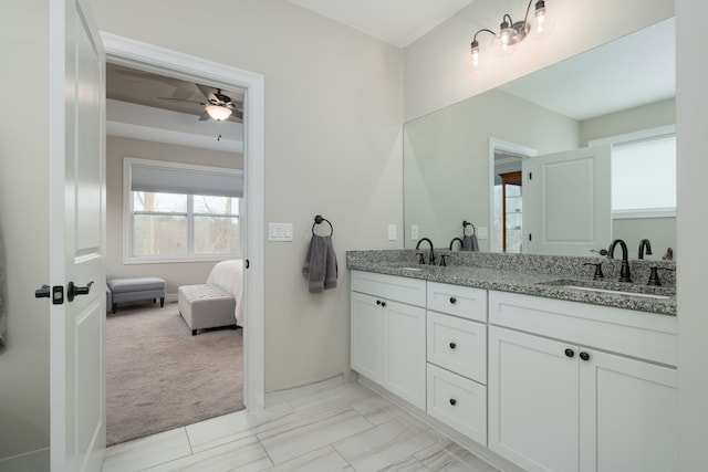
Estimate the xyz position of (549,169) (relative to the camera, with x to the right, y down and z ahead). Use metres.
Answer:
(1.14, -0.39, 1.92)

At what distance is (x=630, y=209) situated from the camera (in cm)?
157

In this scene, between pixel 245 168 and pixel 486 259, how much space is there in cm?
171

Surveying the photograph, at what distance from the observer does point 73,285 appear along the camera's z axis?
1.15 metres

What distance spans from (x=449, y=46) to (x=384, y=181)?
1071mm

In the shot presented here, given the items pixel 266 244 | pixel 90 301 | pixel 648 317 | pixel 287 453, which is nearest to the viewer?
pixel 648 317

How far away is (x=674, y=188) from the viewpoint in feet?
4.68

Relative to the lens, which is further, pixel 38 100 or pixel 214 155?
pixel 214 155

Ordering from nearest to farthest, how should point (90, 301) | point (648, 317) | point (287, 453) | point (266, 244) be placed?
point (648, 317)
point (90, 301)
point (287, 453)
point (266, 244)

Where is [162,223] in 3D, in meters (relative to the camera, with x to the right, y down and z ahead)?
(-3.27, -0.21, 5.61)

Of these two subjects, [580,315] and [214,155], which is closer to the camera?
[580,315]

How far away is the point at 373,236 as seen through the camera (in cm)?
262

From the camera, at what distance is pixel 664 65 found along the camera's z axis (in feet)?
4.85

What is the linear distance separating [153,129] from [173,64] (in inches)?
136

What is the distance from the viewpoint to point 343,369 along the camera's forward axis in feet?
8.09

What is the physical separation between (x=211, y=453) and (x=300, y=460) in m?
0.47

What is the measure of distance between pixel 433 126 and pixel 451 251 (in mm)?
988

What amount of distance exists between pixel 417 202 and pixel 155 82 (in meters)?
3.27

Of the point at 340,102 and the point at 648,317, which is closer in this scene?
the point at 648,317

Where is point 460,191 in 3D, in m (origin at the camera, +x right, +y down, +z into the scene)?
(0.80, -0.33, 2.49)

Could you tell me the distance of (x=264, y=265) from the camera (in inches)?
83.8

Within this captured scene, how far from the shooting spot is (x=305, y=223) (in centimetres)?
229

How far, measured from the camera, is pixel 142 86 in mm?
3871
